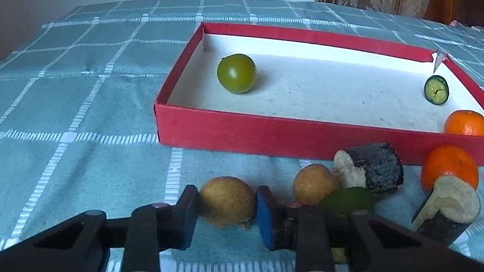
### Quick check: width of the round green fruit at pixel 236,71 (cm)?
3.4 centimeters.

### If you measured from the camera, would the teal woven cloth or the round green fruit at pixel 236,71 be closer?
The teal woven cloth.

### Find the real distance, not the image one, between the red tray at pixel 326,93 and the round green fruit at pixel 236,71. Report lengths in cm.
9.2 centimeters.

